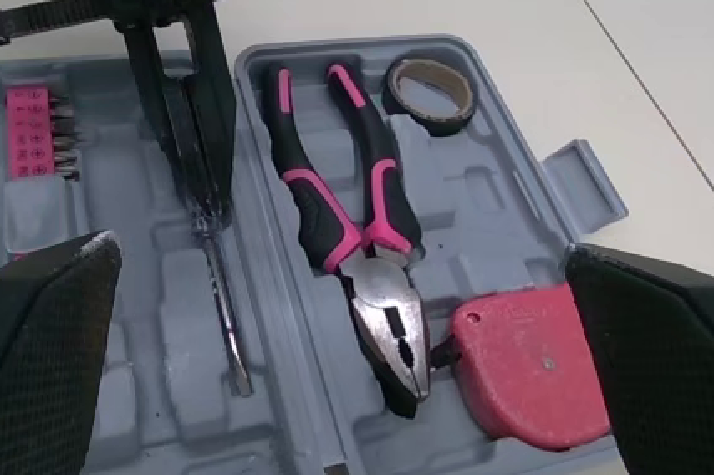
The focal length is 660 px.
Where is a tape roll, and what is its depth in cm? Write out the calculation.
Pixel: (435, 74)
Edges: (388, 72), (472, 117)
Size in pixels = √((472 - 388)² + (117 - 72)²) = 95 px
Real size ≈ 4.4 cm
Distance = focal length × real size / size in pixels = 660 × 4.4 / 95 = 30.6 cm
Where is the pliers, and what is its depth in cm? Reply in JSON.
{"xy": [368, 258], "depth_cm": 24.7}
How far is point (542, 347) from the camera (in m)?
0.23
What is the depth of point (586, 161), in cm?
26.7
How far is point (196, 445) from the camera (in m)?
0.21
